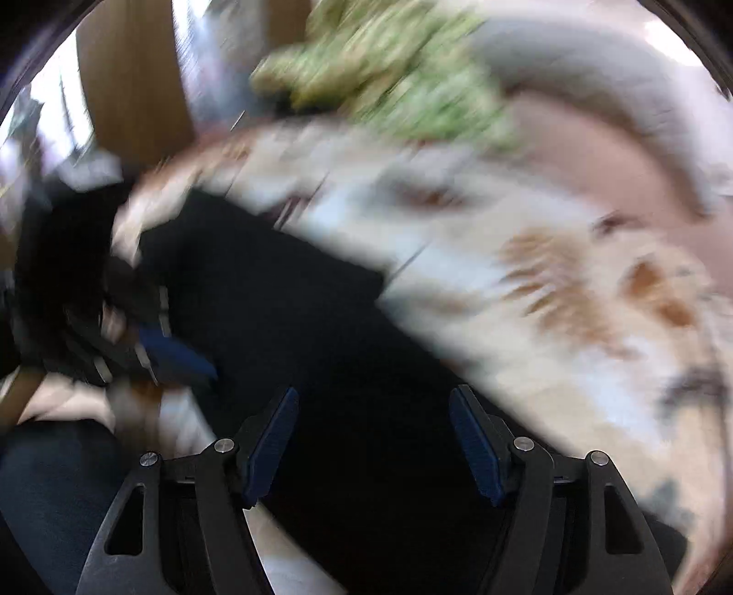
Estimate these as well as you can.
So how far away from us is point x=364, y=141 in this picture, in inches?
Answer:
About 15.5 in.
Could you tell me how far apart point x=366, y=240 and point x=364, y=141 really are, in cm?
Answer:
Around 26.9 cm, point to point.
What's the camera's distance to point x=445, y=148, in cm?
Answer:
Around 37.1 cm.
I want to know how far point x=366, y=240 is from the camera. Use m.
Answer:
I'd say 0.233 m.
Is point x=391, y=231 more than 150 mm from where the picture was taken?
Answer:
yes
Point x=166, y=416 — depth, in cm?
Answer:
Roughly 14.0 cm.
